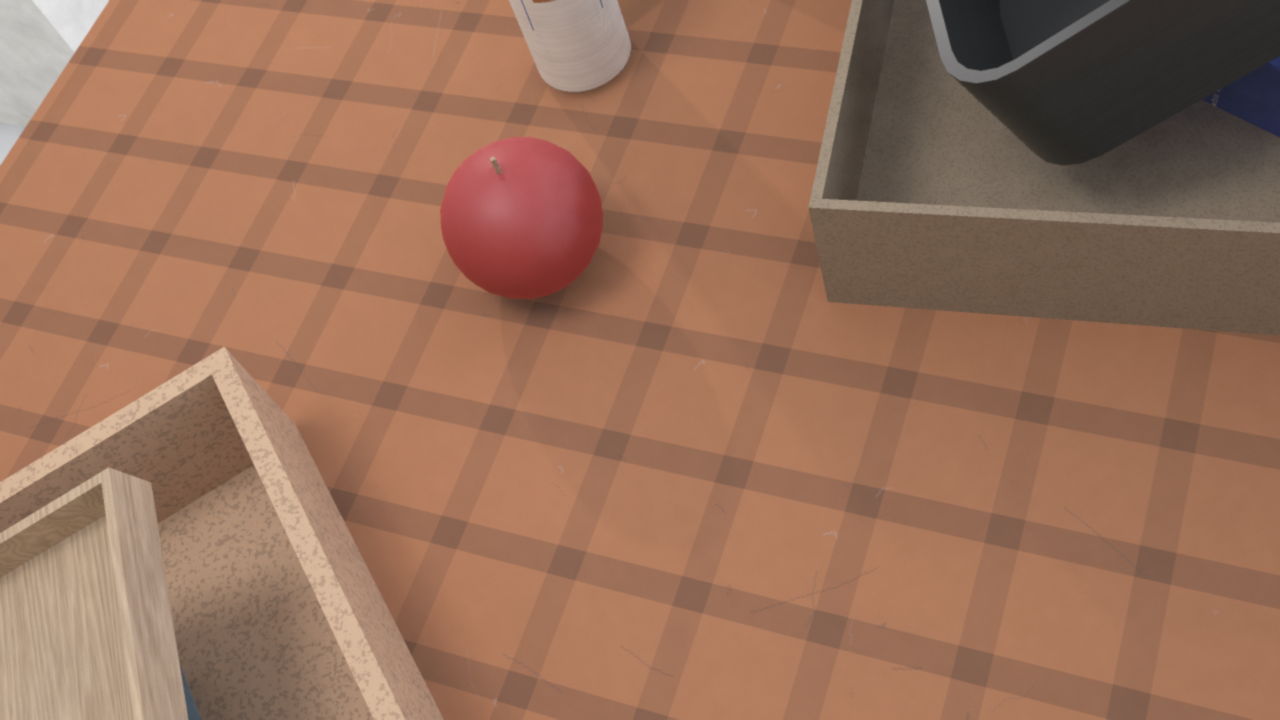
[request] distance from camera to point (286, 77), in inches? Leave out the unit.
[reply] 32.5
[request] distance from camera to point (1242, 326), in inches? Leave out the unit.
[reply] 23.8
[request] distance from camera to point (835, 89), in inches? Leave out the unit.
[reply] 24.8
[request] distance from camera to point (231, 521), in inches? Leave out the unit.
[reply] 26.4
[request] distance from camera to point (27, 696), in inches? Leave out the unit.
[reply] 22.0
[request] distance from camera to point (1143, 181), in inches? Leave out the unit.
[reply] 25.8
